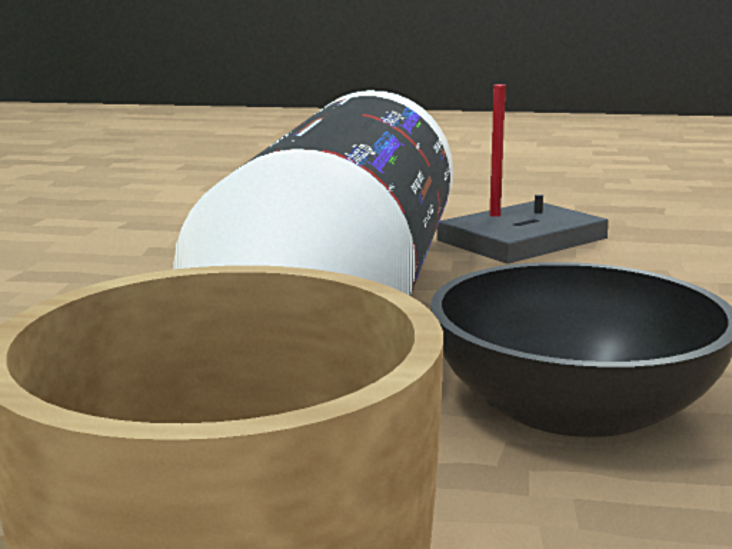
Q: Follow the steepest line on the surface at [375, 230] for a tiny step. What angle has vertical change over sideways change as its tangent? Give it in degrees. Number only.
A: 60
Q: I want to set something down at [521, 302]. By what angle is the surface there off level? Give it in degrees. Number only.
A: 65
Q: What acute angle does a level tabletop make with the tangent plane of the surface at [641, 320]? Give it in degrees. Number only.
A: 59
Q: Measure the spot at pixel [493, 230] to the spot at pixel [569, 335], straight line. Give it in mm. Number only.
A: 120
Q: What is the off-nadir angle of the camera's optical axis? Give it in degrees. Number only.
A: 72
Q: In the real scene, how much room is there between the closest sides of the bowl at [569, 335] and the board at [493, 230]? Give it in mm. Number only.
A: 90
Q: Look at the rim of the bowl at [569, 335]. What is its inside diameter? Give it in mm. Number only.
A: 78
